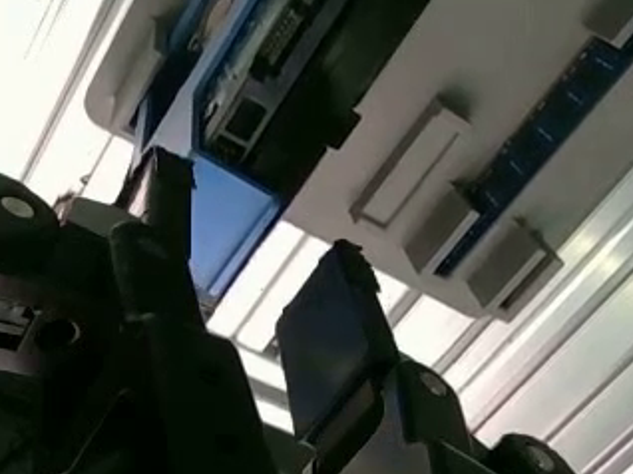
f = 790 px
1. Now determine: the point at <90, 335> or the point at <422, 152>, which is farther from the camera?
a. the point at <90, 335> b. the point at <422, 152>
b
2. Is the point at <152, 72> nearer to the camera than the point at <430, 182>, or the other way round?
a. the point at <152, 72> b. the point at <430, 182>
a
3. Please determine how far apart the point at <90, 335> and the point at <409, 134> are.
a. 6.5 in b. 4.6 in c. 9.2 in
c
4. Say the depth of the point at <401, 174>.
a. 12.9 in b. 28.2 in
a
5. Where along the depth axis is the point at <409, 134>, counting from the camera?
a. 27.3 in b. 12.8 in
b
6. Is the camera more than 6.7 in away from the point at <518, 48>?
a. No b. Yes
b
